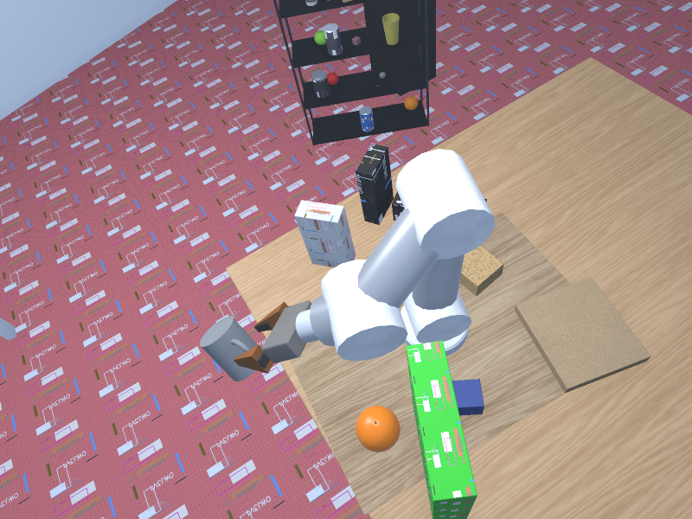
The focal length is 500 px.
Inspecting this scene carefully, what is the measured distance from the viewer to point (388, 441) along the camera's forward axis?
0.852 m

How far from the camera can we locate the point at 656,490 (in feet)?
2.637

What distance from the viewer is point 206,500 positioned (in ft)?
5.832

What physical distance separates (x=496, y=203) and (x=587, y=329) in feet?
1.178

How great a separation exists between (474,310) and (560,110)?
63.4 centimetres

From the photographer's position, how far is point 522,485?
2.743 feet

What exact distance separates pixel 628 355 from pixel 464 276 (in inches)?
12.81

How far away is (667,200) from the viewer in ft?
3.604

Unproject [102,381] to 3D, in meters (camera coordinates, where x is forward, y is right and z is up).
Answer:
(2.097, -1.023, -0.514)

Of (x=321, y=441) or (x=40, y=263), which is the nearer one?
(x=321, y=441)

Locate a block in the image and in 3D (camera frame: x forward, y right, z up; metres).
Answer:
(469, 396), at (0.879, 0.217, -0.241)

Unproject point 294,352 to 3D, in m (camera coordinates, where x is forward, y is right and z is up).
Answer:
(0.774, -0.080, -0.144)

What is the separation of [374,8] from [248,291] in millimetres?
1979

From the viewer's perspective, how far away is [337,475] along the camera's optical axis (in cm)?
175.9

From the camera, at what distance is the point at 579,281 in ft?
3.266

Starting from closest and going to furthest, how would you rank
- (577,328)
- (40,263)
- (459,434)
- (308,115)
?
(459,434)
(577,328)
(40,263)
(308,115)

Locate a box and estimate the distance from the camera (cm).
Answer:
(580, 334), 93.6 cm

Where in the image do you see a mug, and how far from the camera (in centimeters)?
(228, 347), 86.4 centimeters

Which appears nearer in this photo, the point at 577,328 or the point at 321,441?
the point at 577,328

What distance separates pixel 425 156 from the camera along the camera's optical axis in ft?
2.239
